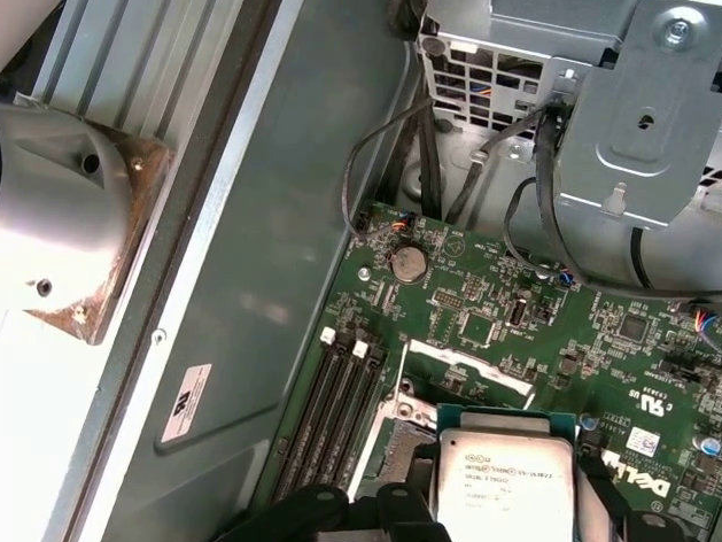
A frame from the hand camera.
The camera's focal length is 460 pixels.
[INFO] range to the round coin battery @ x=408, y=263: 0.261 metres
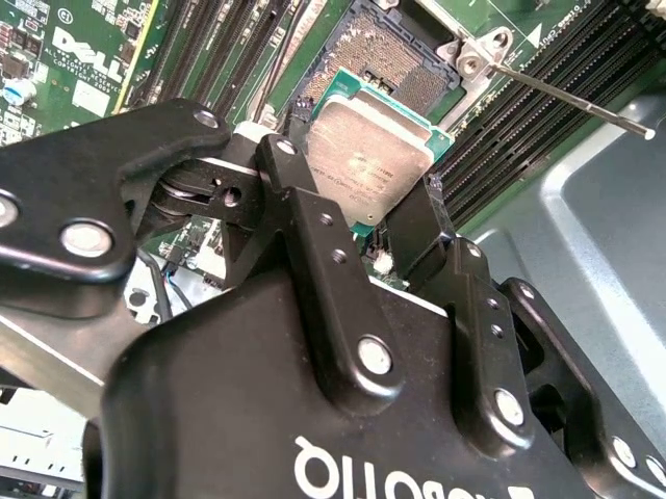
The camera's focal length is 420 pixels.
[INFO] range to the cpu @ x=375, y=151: 0.144 metres
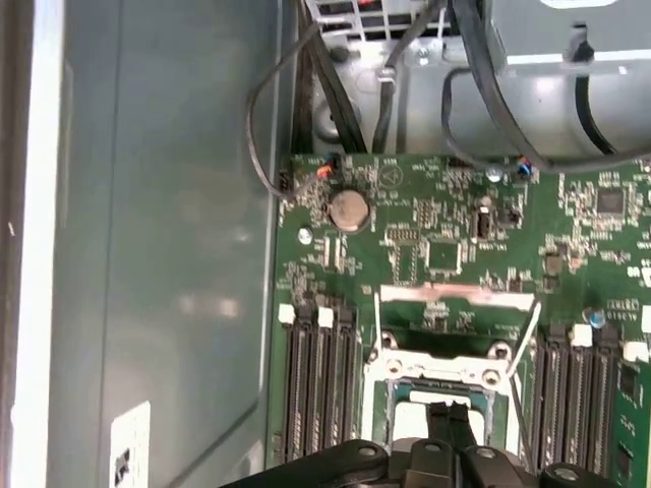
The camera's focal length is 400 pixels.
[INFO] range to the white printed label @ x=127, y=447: 0.113 metres
